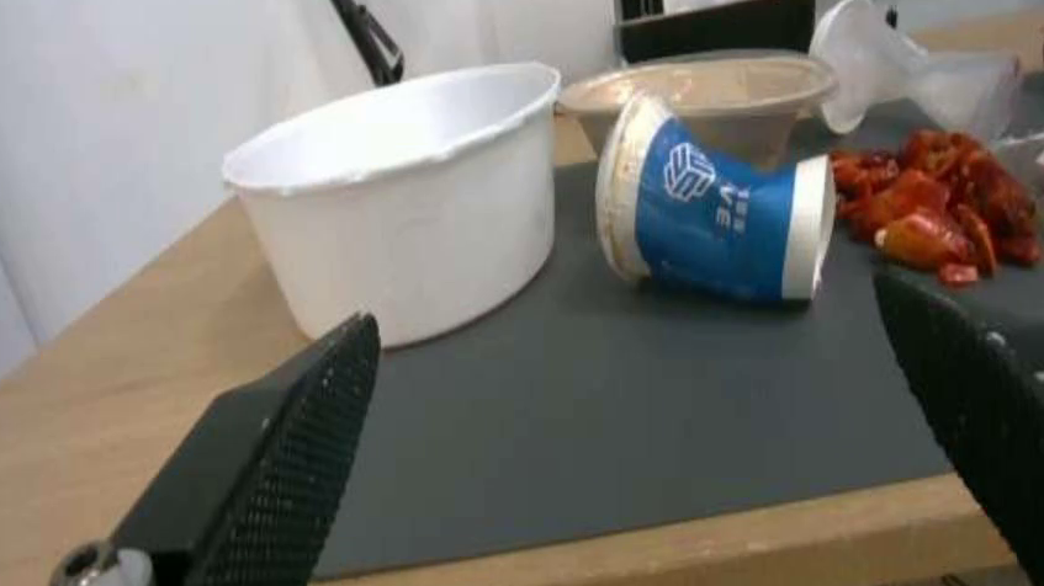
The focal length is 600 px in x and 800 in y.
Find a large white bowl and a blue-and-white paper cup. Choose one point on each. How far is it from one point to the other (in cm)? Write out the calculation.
Large white bowl: at (398, 203), depth ≈ 32.5 cm
Blue-and-white paper cup: at (690, 216), depth ≈ 31.6 cm
Offset in the image plane ≈ 15.6 cm
Depth offset = 32.5 - 31.6 = 0.9 cm
Total distance = sqrt(offset in the image plane^2 + depth offset^2) = sqrt(15.6^2 + 0.9^2) = 15.6 cm
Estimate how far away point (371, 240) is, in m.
0.334
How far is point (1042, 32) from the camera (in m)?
0.691
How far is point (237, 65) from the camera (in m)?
0.829
